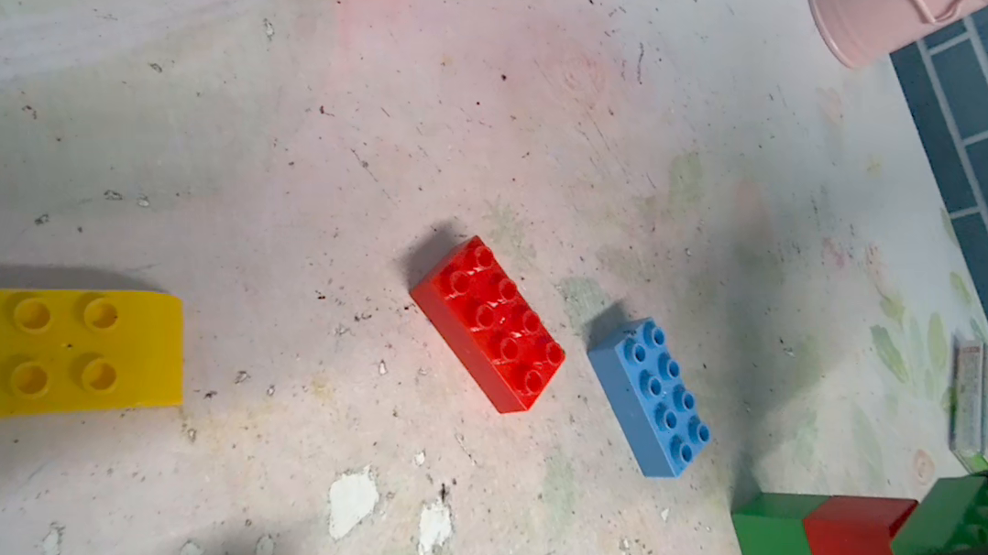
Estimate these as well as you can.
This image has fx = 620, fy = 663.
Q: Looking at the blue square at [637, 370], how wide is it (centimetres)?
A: roughly 3.6 centimetres
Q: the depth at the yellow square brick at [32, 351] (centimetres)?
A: roughly 16.7 centimetres
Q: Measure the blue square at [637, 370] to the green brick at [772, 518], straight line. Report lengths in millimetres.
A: roughly 105 millimetres
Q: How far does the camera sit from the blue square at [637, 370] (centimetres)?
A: roughly 28.7 centimetres
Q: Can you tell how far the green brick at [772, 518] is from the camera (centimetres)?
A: roughly 30.8 centimetres
